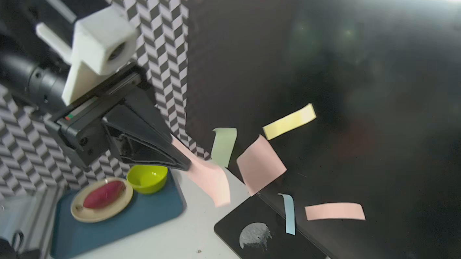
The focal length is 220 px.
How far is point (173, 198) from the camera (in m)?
0.64
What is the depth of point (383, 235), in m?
0.25
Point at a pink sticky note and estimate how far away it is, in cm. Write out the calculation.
Location: (262, 167)
Opposite edges: (245, 150), (269, 182)
Span in pixels = sqrt((269 - 245)**2 + (182 - 150)**2) = 40 px
Physical span ~ 6.9 cm
Depth = focal length * physical span / span in pixels = 220 * 6.9 / 40 = 38.0 cm
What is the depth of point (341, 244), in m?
0.29
